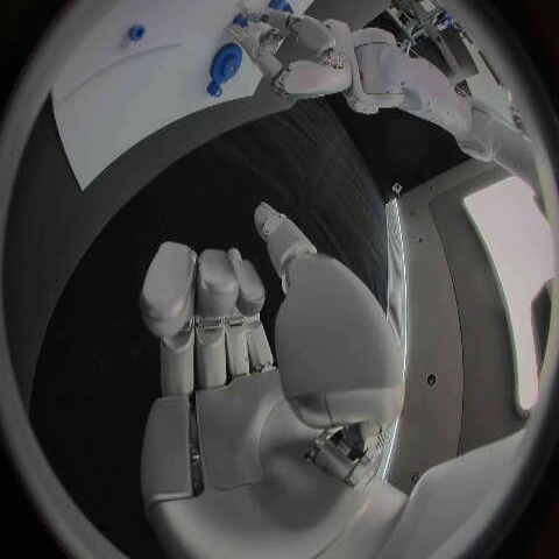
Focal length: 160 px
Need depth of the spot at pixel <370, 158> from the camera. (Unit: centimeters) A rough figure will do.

225 cm from the camera.

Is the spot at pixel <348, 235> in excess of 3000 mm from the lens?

No.

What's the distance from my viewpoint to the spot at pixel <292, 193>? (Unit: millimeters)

About 955 mm.

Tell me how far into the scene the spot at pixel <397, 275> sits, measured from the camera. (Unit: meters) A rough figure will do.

Roughly 1.76 m from the viewpoint.

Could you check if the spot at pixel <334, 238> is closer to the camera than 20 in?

No.

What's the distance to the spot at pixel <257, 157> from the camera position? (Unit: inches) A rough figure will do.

The depth is 33 in.

